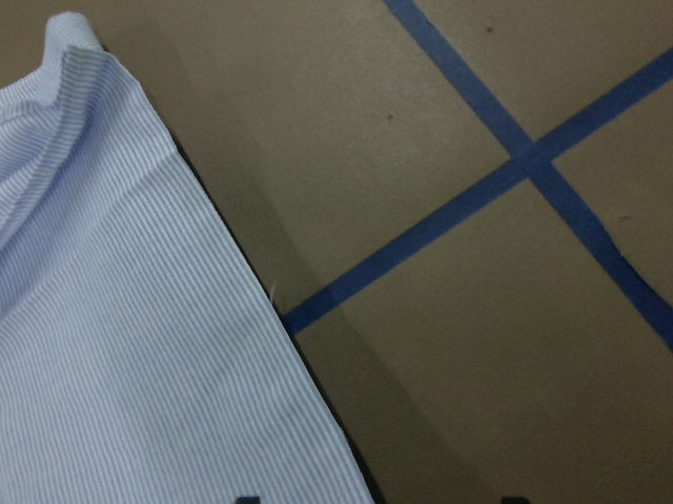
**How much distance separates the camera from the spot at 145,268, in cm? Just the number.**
22

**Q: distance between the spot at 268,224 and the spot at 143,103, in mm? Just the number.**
84

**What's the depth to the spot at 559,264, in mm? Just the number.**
179

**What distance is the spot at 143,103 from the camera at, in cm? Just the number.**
23

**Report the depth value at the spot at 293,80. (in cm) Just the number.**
23

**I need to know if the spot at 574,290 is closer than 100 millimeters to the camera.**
no

